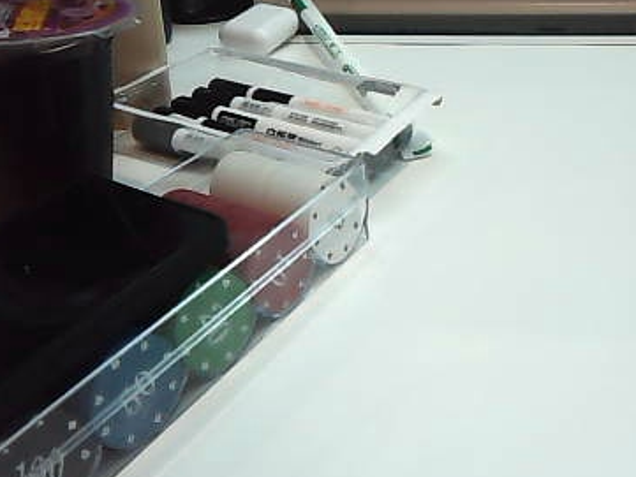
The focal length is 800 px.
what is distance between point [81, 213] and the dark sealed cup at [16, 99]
~4.9 centimeters
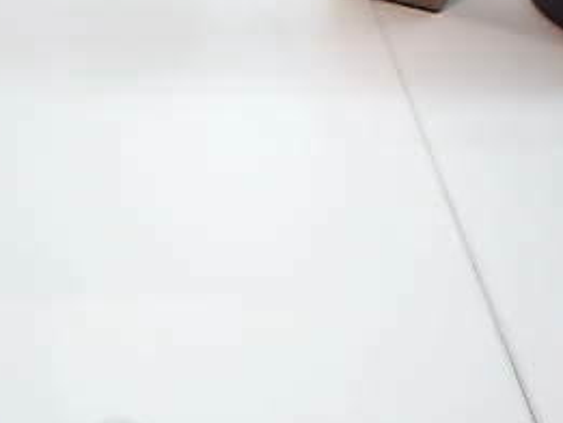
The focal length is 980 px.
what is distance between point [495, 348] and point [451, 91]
~18.6 centimeters
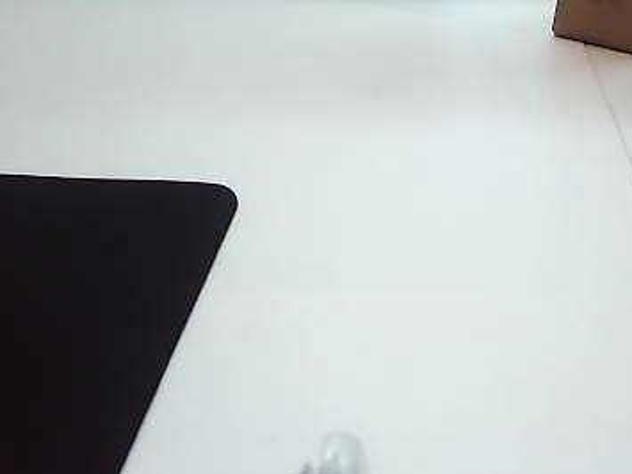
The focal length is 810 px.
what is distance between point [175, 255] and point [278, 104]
~15.7 centimeters
